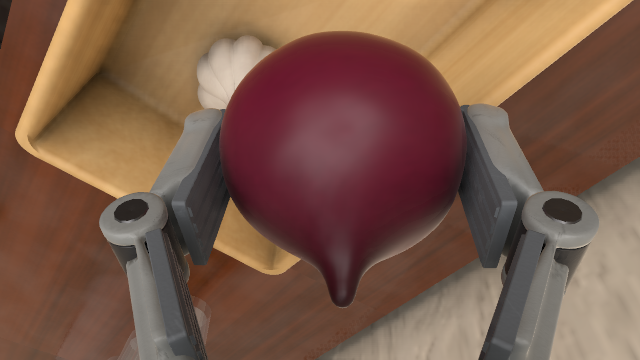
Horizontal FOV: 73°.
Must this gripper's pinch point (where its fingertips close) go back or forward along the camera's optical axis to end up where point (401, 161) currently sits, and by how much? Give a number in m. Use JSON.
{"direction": "back", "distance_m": 0.035}

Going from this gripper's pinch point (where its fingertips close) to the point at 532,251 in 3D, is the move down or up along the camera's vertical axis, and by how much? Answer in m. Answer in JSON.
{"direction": "down", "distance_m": 0.022}

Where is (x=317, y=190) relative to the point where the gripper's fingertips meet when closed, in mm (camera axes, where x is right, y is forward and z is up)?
(-8, -34, -10)

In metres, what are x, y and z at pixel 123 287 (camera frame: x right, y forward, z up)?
(-0.196, 0.435, -0.107)

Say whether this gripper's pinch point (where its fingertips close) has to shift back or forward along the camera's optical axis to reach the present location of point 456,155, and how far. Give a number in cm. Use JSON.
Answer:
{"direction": "back", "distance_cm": 2.4}

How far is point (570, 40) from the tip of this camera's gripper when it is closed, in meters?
0.10

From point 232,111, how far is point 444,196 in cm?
6.0

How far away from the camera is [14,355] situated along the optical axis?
0.55 meters

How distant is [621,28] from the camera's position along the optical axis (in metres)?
0.24

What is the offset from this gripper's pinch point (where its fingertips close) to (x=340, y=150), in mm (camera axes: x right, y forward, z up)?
(-2, -37, -1)

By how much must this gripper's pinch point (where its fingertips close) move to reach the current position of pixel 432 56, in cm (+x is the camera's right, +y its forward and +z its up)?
(5.5, 10.6, 6.1)

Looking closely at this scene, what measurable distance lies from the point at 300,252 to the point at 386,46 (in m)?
0.06

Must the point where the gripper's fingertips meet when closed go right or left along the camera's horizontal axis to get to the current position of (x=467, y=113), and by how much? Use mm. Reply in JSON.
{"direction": "right", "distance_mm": 36}

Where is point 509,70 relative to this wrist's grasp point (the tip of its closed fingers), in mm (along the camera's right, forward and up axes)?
(71, 43, 37)

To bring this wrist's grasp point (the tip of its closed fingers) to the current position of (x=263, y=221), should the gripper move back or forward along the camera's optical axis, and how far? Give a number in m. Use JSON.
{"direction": "back", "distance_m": 0.021}

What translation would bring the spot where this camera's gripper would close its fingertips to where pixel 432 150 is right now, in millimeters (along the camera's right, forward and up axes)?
(20, -32, -1)

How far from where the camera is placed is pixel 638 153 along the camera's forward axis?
296 millimetres

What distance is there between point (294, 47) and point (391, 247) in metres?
0.06

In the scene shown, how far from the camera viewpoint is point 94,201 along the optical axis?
35.7 cm

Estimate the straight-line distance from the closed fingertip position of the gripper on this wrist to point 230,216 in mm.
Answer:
151
